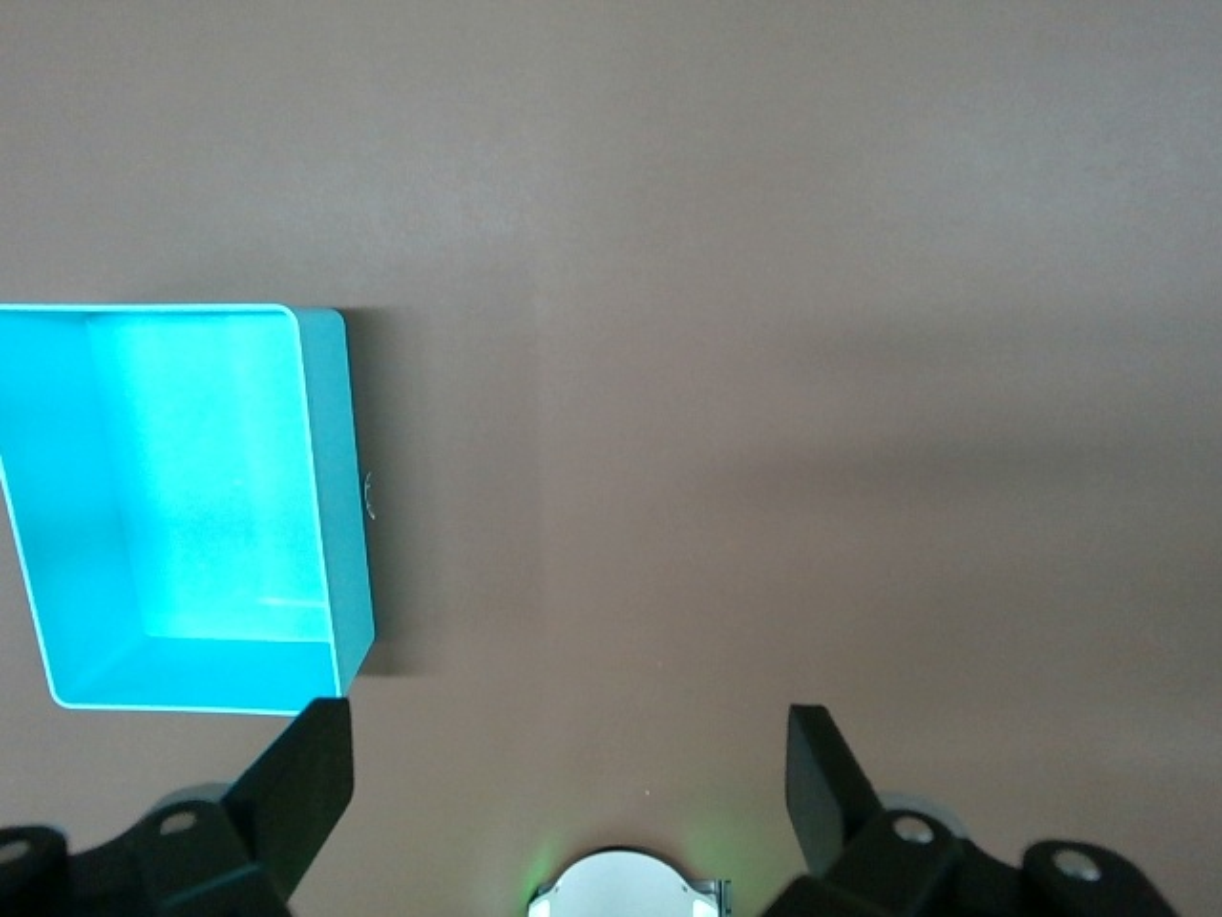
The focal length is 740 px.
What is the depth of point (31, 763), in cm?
72.9
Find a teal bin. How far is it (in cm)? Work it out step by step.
Location: (180, 476)
Edge pixels: (185, 307), (188, 710)
Span in pixels = √((188 - 185)² + (710 - 307)²) = 403 px
True span ≈ 32.8 cm
Distance = focal length · true span / span in pixels = 740 · 32.8 / 403 = 60.2 cm
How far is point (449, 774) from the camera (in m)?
0.711
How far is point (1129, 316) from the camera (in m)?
0.573
